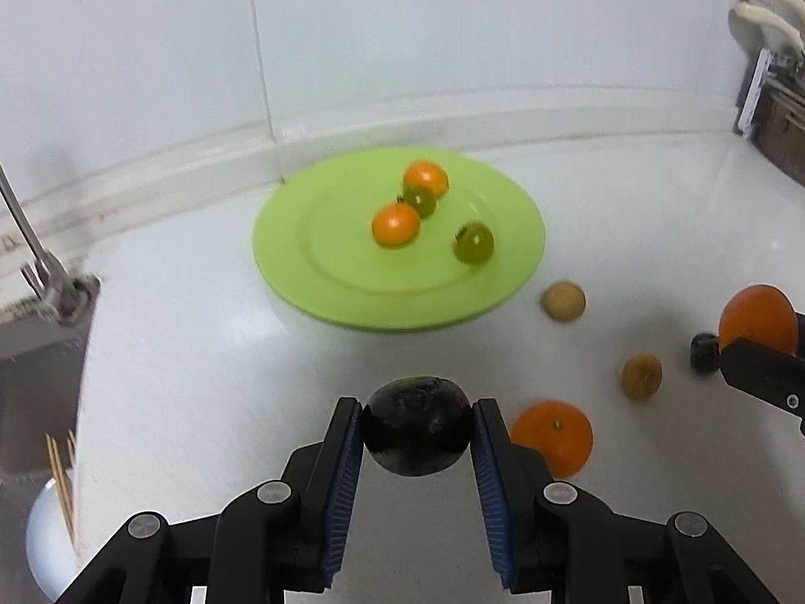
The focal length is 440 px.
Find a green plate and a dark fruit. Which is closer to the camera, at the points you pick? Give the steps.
Green plate: at (315, 250), depth ≈ 32.0 cm
Dark fruit: at (415, 422), depth ≈ 10.3 cm
Comparison: 10.3 < 32.0
Closer: dark fruit
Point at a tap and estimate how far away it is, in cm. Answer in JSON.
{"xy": [64, 299], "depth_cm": 28.5}
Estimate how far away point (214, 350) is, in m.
0.261
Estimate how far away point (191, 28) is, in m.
0.274
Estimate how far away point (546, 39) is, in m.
0.390
